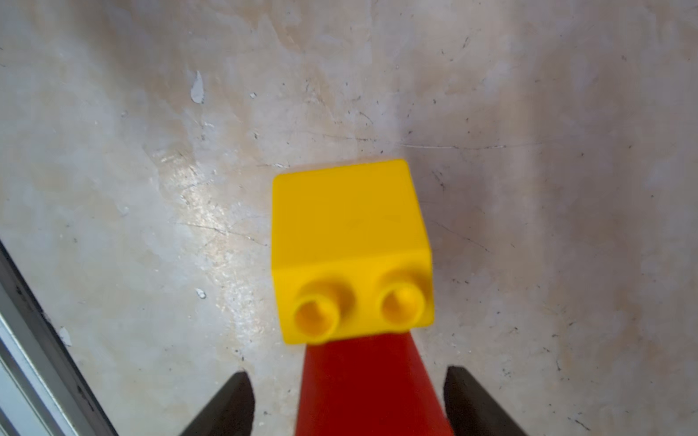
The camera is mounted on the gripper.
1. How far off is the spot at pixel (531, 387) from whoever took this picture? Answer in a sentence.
The camera is 24.4 centimeters from the spot at pixel (531, 387).
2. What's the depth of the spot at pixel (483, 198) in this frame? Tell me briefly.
Roughly 20.9 centimeters from the viewpoint.
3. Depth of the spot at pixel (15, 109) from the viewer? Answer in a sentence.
It's 18.0 centimeters away.
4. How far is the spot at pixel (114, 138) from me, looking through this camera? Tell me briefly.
Roughly 18.6 centimeters.
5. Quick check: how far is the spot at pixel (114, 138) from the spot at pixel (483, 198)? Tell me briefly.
About 24.3 centimeters, straight-line.
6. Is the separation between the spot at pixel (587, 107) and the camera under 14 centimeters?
no
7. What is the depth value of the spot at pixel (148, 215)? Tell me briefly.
Close to 19.6 centimeters.
